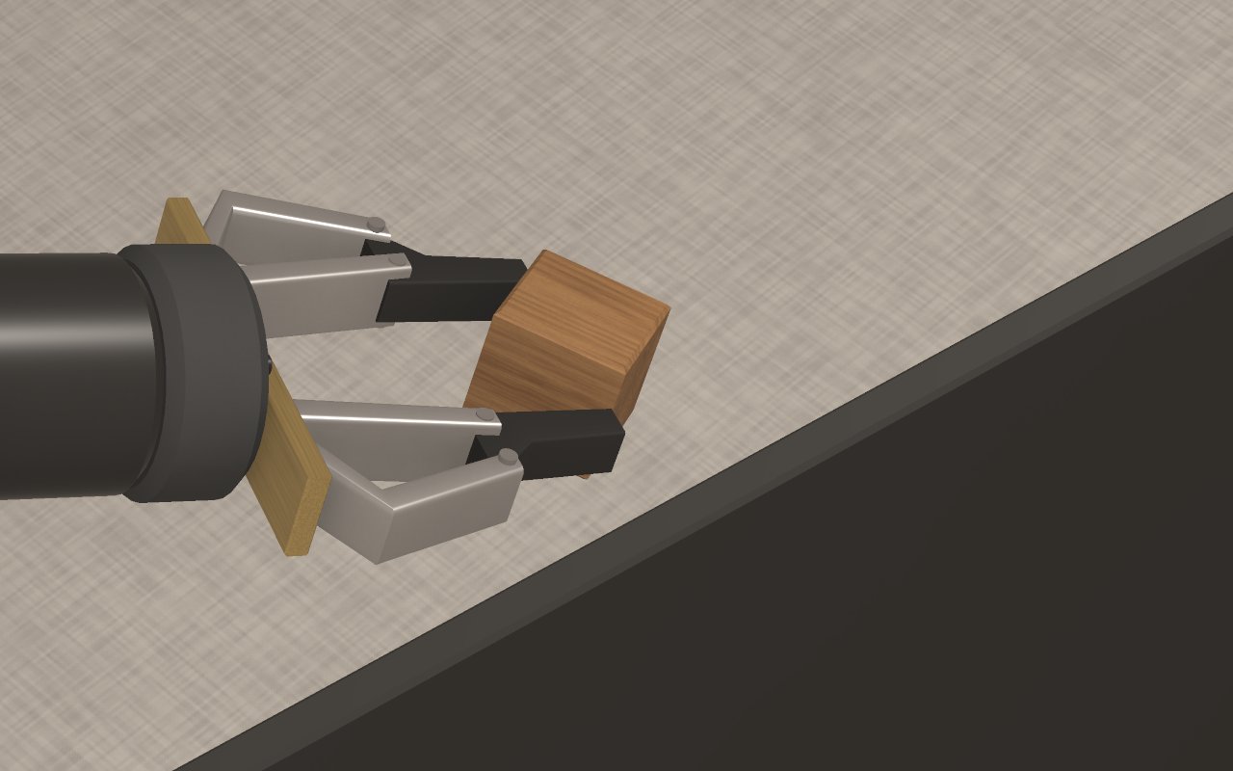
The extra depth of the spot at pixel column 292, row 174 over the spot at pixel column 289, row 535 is 0.49 metres.
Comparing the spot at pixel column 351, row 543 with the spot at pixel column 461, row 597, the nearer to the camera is the spot at pixel column 351, row 543.
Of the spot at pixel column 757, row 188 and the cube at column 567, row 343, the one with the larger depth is the spot at pixel column 757, row 188.
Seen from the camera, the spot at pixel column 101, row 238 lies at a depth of 1.37 metres.
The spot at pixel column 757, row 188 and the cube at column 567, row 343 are 0.44 metres apart.
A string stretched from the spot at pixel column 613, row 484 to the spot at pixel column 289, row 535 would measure 0.41 metres.
